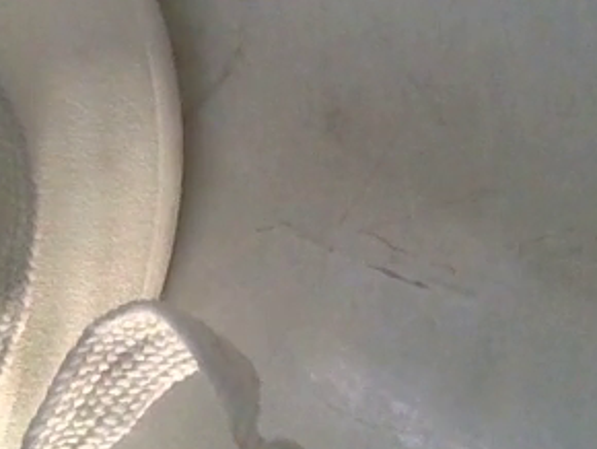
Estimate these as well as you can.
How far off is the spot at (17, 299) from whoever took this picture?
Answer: It's roughly 4.6 inches from the lens.
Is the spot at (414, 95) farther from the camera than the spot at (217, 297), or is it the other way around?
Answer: The spot at (217, 297) is further.
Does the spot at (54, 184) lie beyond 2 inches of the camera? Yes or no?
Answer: yes
